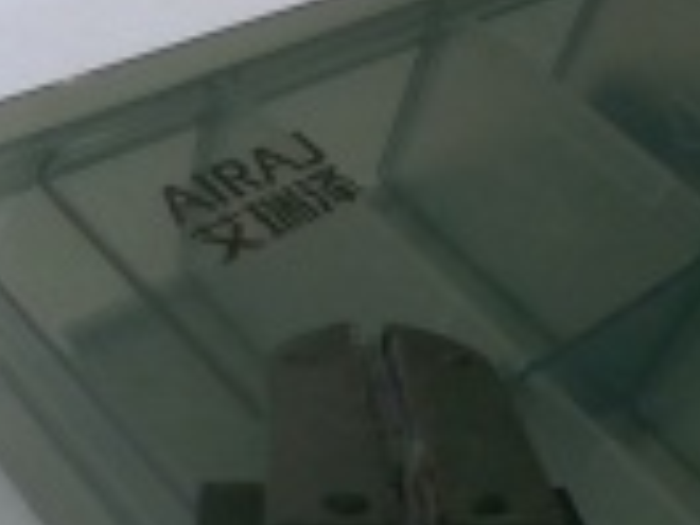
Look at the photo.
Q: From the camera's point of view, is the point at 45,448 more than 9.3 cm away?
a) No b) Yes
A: b
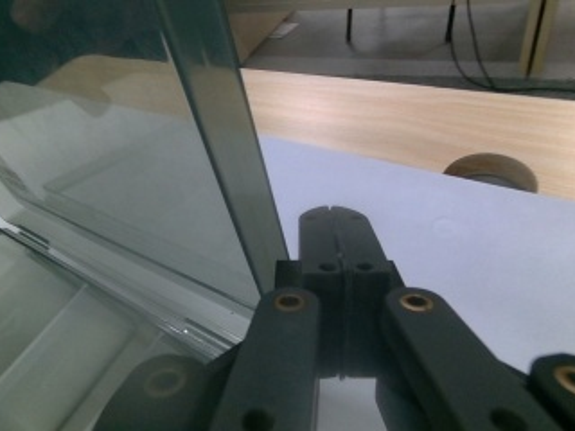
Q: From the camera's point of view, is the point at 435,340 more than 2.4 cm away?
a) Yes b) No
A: a
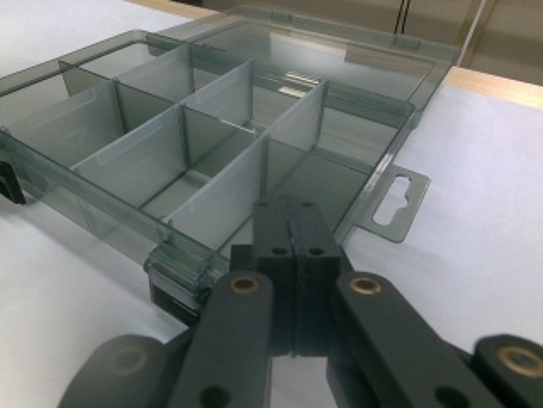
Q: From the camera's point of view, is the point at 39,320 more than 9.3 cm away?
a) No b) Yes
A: b
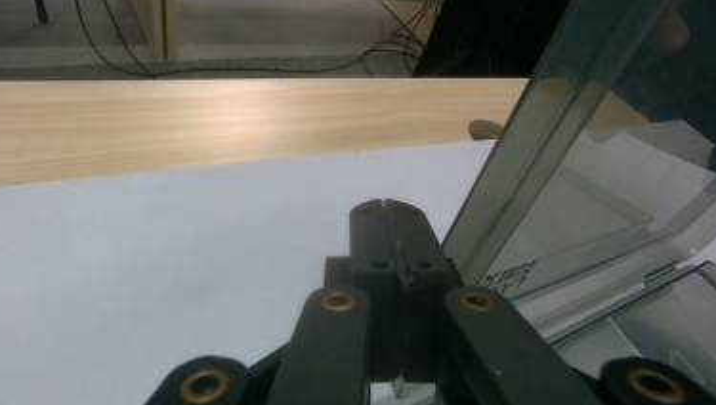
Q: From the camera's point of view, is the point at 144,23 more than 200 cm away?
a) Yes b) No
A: b
